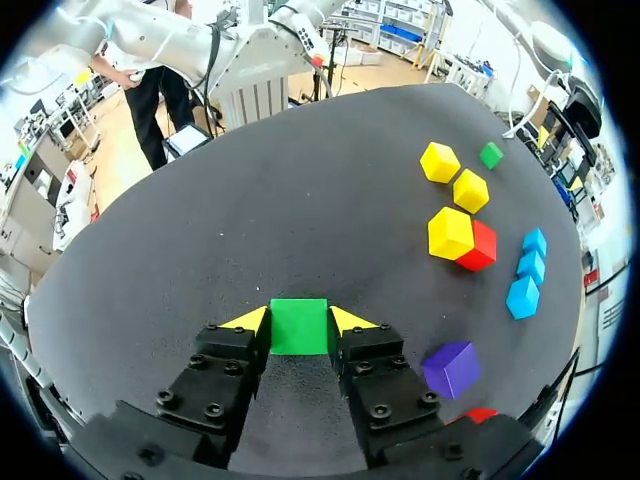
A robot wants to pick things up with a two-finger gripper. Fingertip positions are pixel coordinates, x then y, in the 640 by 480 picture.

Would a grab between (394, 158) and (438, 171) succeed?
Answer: No

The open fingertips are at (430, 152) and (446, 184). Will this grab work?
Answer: Yes

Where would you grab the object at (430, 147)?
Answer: [[420, 148], [438, 182]]

